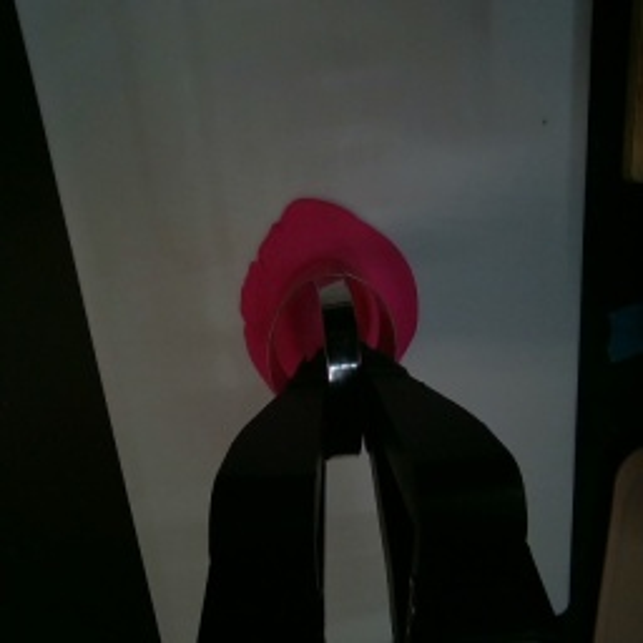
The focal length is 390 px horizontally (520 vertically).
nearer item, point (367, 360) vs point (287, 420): point (287, 420)
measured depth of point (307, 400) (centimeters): 10.2
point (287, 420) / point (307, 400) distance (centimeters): 1.0
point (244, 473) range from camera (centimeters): 7.5
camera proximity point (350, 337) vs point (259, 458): point (259, 458)
